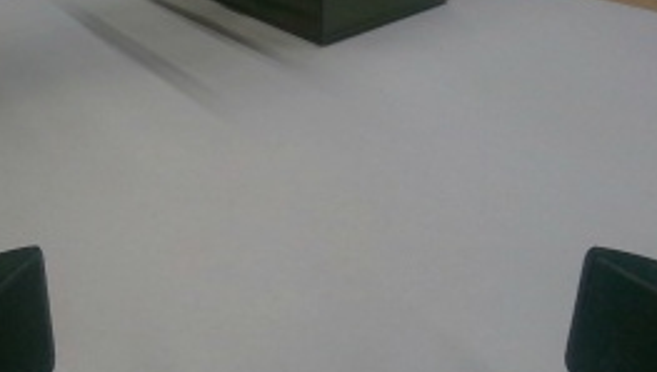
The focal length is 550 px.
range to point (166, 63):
37.5 centimeters
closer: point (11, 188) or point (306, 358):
Point (306, 358)
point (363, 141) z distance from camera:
29.1 centimeters
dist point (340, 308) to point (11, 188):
17.5 centimeters
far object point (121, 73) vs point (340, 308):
Point (121, 73)
